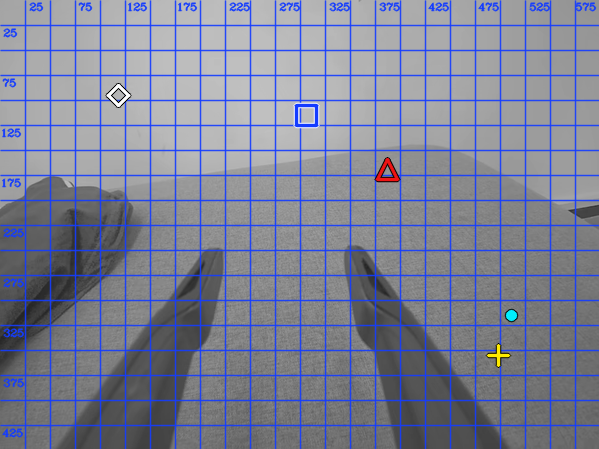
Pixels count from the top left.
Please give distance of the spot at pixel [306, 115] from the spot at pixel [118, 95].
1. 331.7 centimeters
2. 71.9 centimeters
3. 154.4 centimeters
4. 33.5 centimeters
4
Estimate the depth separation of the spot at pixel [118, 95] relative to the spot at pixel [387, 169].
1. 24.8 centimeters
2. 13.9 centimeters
2
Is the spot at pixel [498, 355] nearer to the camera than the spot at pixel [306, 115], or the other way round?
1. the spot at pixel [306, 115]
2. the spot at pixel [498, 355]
2
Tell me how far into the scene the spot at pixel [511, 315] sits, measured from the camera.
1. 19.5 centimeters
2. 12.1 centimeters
1
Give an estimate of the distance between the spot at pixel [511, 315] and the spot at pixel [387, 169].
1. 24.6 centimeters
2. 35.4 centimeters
1
